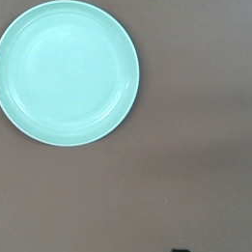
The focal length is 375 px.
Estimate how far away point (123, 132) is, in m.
0.551
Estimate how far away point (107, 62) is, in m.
0.521
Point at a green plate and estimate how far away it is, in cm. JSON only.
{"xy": [66, 72], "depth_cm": 52.5}
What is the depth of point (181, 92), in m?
0.539
